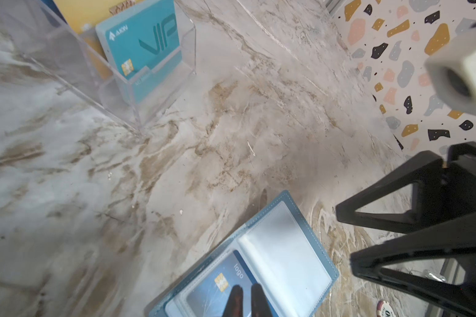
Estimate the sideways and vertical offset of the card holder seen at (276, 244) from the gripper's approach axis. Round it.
The alignment correction needed for the card holder seen at (276, 244) in the tool frame is 1 inch right and 2 inches down.
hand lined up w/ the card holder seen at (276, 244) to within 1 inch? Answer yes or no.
No.
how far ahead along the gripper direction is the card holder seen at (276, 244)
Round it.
The along-axis distance from the fingertips to the card holder seen at (276, 244) works out to 4 inches.
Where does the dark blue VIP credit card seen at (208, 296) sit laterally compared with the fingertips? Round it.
The horizontal offset in the image from the tool tip to the dark blue VIP credit card seen at (208, 296) is 1 inch left.
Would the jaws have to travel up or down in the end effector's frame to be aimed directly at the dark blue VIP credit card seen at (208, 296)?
In the tool frame, pointing straight at the dark blue VIP credit card seen at (208, 296) requires the gripper to move down.
